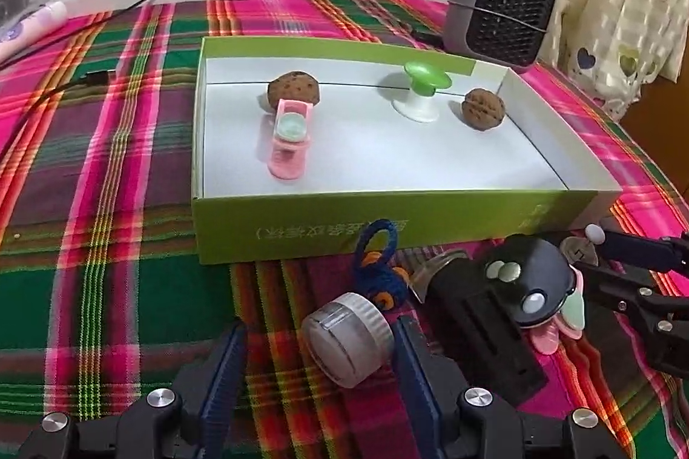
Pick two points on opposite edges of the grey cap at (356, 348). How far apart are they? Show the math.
Actual span ≈ 2.6 cm
Edges: (325, 304), (373, 373)
Span in pixels = √((373 − 325)² + (373 − 304)²) = 84 px
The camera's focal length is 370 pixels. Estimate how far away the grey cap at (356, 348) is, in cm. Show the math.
Depth = focal length × actual span ÷ span in pixels = 370 × 2.6 ÷ 84 = 11.5 cm
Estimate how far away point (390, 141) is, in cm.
21.3
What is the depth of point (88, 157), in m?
0.170
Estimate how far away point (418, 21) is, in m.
0.419
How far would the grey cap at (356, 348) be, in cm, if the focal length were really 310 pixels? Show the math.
Depth = focal length × actual span ÷ span in pixels = 310 × 2.6 ÷ 84 = 9.6 cm
